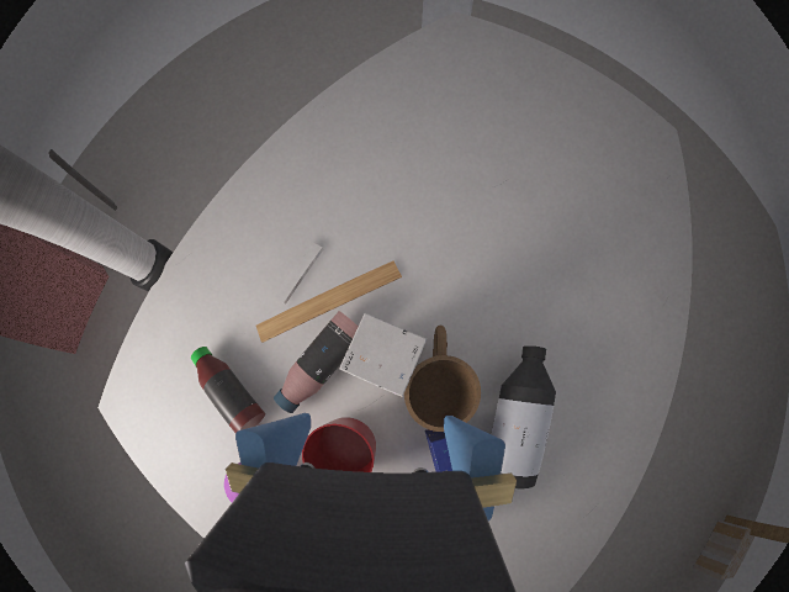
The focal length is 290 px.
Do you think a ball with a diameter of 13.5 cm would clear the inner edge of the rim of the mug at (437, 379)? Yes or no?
no
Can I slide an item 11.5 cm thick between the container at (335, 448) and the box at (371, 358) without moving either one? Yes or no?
no
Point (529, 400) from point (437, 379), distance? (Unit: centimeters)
~11.5 cm
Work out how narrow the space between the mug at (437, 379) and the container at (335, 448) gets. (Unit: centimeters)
~5.1 cm
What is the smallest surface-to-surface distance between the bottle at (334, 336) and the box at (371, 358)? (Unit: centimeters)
~1.3 cm
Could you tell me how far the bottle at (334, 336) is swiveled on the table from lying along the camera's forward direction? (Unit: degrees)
~40°
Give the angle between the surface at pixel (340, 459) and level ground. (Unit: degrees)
~0°
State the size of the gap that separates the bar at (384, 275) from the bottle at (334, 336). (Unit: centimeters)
~1.6 cm
